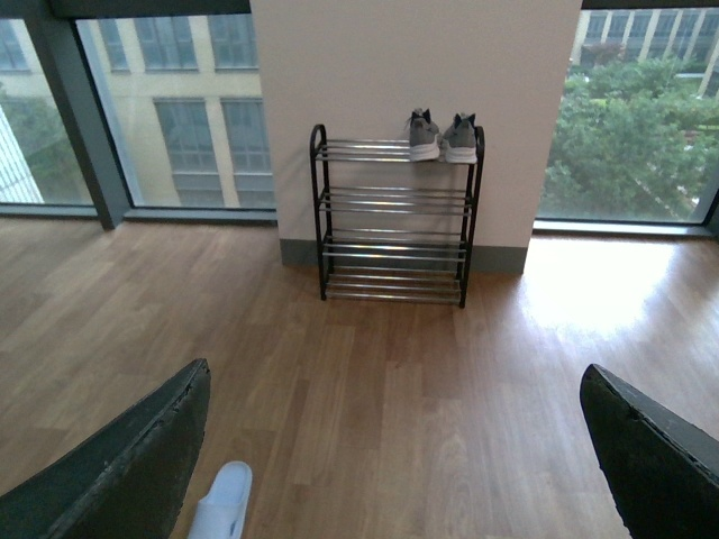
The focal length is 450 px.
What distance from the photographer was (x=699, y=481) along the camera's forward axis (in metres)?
0.069

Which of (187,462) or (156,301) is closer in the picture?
(187,462)

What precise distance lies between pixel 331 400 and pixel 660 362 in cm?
88.1

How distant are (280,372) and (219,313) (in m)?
0.329

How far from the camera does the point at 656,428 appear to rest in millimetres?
78

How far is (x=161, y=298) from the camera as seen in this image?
1.428 metres

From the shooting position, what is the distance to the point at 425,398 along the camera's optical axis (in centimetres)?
108.2

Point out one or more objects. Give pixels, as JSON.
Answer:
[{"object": "shoe rack", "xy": [393, 202]}]

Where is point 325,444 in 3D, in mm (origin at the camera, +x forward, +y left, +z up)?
(976, 75, -370)

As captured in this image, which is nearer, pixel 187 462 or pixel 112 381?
pixel 187 462

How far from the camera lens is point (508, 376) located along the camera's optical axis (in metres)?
1.143

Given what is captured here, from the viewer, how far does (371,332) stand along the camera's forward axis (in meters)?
1.282

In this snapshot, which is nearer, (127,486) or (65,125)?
(127,486)

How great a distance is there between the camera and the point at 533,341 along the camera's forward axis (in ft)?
4.102

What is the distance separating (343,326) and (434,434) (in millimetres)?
429

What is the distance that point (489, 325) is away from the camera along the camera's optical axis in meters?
1.315

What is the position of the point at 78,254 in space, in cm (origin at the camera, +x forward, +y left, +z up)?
(166.5, 105.7, 7.7)

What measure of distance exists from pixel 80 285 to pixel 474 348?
129.3 cm
